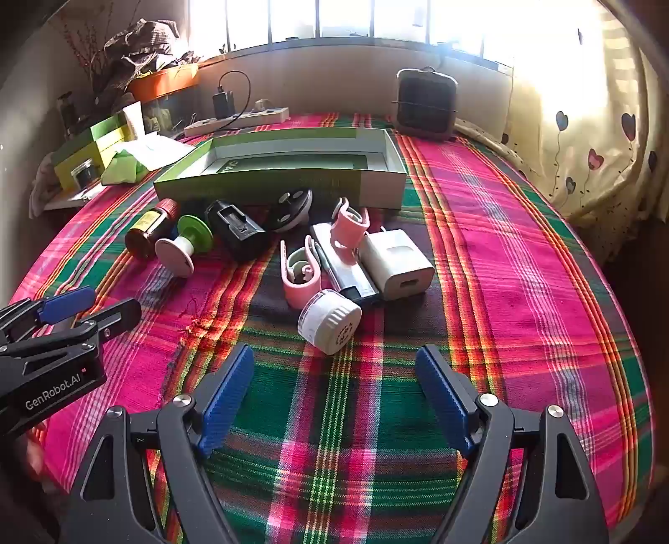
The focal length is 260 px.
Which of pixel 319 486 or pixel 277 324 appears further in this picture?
pixel 277 324

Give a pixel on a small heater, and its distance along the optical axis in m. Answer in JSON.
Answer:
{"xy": [427, 105], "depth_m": 0.352}

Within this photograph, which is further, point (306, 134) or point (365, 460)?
point (306, 134)

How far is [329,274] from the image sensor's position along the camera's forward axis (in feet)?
0.494

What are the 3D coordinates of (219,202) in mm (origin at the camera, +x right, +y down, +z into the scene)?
(-91, -63, 187)

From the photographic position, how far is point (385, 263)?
14.0 centimetres

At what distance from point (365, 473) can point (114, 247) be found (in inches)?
11.18

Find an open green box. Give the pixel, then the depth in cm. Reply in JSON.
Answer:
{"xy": [268, 184], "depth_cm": 20.2}

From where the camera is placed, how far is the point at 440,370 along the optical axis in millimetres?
88

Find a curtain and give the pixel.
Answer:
(586, 126)

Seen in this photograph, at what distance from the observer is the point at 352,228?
0.157 m

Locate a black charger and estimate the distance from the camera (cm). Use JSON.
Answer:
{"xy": [241, 230], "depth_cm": 16.3}

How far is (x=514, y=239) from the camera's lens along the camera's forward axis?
0.190 meters

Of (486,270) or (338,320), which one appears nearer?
(338,320)

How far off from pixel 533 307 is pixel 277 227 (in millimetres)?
192

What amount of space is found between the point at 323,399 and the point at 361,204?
161 mm

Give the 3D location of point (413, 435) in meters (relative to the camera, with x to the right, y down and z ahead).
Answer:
(0.035, 0.067, 0.094)

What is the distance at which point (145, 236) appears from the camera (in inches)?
6.12

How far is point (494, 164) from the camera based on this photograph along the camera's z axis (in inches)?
13.42

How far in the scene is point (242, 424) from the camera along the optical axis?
3.85 inches

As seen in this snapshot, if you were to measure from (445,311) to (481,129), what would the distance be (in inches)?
23.76

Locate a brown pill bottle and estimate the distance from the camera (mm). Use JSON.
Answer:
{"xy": [144, 234], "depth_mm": 155}

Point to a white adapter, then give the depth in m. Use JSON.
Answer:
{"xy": [397, 260], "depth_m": 0.141}
